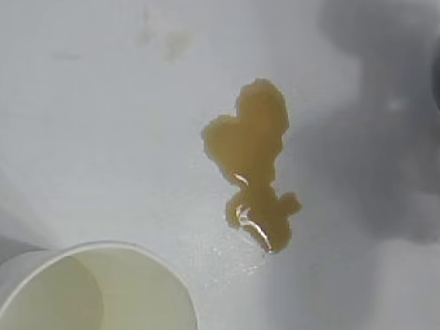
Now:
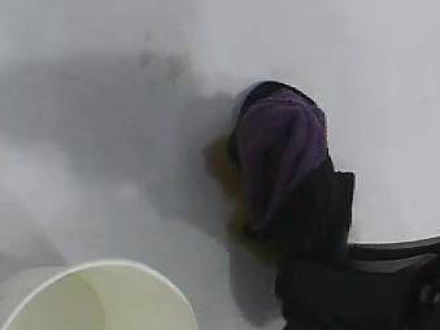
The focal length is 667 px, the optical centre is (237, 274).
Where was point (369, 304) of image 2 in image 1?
moved
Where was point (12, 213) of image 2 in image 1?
[7, 195]
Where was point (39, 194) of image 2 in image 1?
[34, 175]
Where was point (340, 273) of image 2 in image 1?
moved
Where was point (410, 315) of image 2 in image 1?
moved
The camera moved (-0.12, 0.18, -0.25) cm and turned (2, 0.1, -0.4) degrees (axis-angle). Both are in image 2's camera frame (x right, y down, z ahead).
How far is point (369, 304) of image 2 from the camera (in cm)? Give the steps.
Match in image 1: it moved, so can't triangulate
Depth by eye ≈ 23.6 cm
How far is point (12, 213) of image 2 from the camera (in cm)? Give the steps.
Match in image 1: (7, 195)
Lens distortion: small
Without the rotation = (7, 195) rotated by (-2, -0.1, 0.4) degrees = (7, 217)
Shift in x = 7 − 12 = -5 px, too small to triangulate
Depth by eye ≈ 25.2 cm
